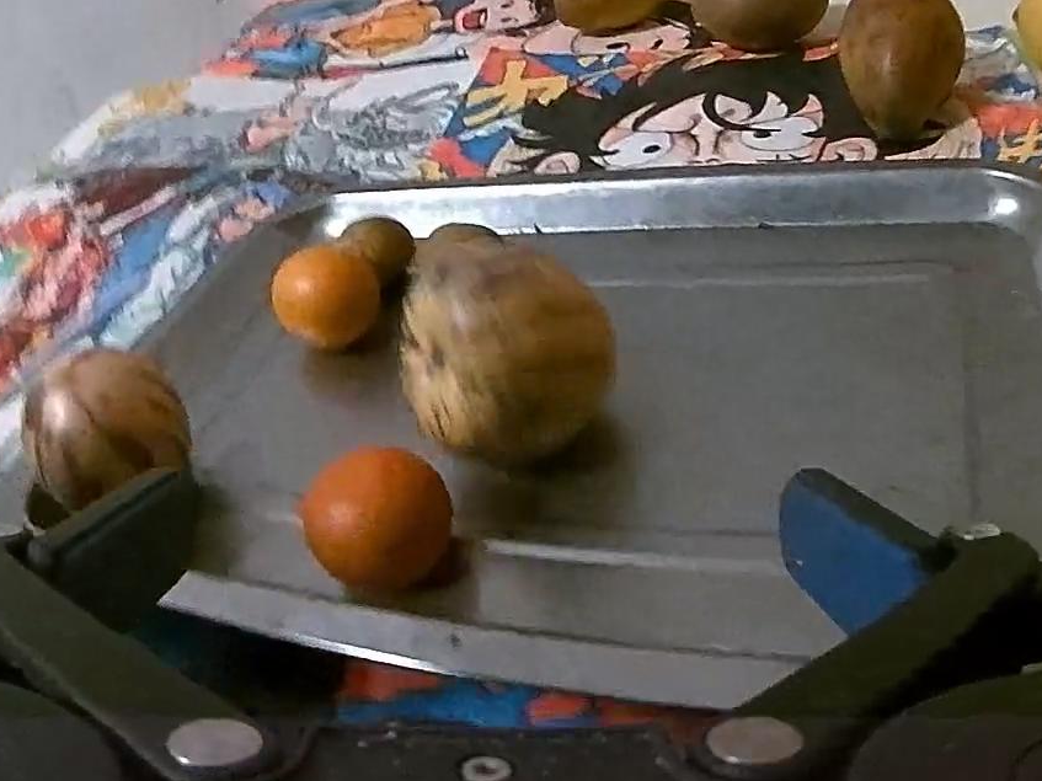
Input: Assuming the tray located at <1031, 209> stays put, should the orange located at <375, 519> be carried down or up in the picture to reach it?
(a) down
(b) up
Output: b
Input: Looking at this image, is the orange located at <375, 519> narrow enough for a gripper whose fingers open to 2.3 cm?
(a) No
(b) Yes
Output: a
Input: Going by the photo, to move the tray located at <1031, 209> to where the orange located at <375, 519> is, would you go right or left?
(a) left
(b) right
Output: a
